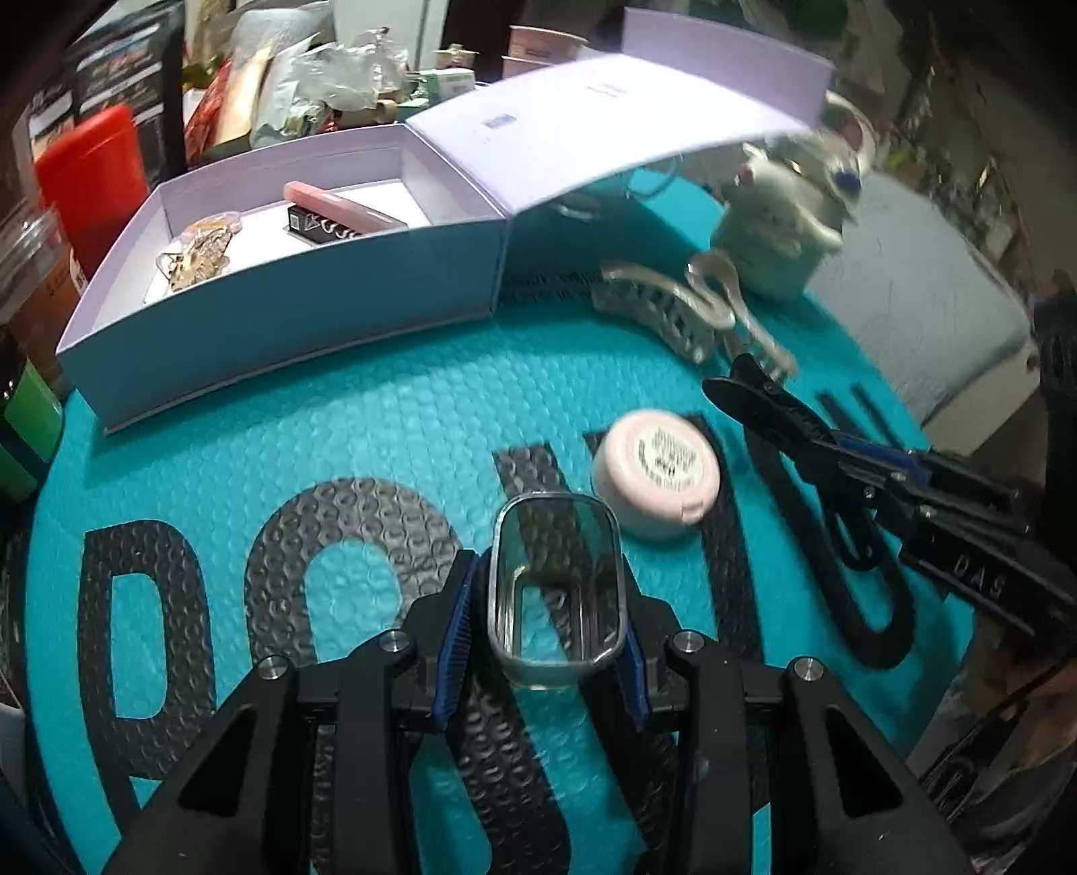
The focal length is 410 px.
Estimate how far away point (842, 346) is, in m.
0.292
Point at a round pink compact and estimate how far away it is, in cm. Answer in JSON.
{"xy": [656, 472], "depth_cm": 14.4}
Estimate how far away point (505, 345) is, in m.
0.196
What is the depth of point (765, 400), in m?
0.152
